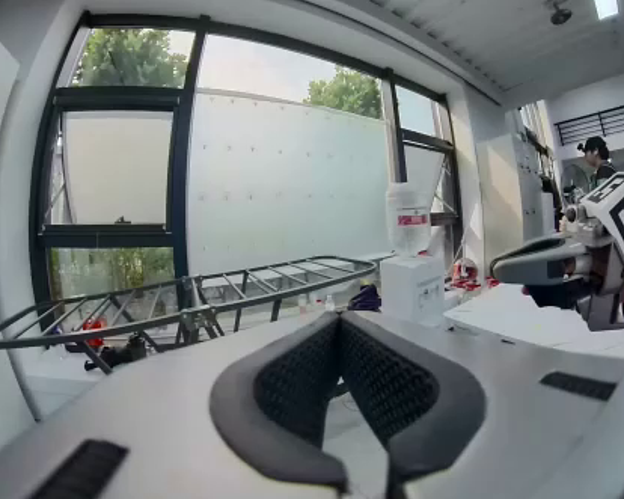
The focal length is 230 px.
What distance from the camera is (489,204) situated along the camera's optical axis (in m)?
2.02

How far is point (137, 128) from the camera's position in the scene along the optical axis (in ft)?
3.62

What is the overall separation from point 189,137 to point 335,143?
1046 mm

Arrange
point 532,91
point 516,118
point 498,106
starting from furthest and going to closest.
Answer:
point 516,118 → point 498,106 → point 532,91

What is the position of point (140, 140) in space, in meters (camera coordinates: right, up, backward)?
(-1.065, 0.605, -1.126)

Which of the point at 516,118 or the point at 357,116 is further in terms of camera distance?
the point at 516,118

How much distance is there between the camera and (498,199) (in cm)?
191.0

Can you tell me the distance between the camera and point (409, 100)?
1.96m

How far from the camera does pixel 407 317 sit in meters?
1.31

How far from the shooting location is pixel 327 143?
160.8 cm

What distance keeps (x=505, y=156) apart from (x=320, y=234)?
205.6cm

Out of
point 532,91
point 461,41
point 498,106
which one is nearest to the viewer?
point 461,41

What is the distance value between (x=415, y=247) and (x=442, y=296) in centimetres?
39.9

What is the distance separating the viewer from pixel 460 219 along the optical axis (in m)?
2.35

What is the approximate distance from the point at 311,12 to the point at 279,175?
1217mm

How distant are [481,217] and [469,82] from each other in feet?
5.67

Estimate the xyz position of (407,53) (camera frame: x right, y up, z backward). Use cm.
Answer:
(85.5, 175.8, -147.4)

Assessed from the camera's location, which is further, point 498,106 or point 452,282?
point 498,106

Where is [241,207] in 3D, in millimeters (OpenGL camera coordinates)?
(-447, 257, -1409)

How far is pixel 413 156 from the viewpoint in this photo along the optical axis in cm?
200.8

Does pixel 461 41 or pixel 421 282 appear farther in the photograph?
pixel 461 41

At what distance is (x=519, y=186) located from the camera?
1.66 metres

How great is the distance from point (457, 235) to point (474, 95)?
1.82m
